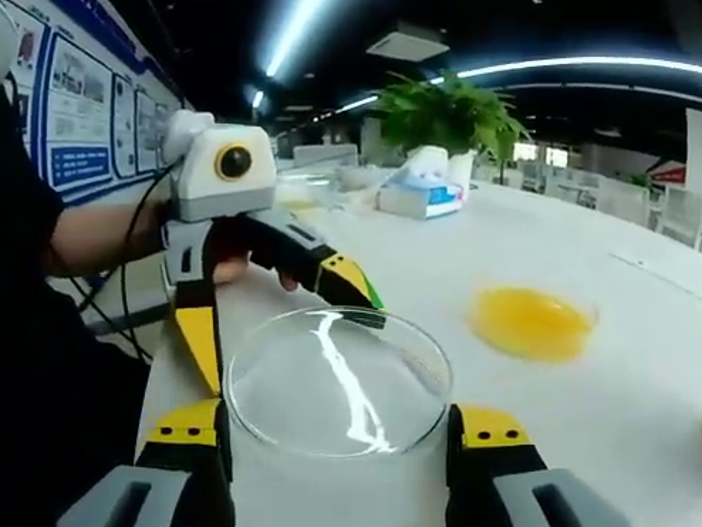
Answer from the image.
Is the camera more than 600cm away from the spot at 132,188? No
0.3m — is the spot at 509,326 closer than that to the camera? Yes
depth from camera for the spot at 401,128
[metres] 0.591m
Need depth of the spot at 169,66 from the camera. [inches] 133.1in
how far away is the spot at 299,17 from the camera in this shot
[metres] 2.824m
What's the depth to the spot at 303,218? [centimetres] 48.9cm
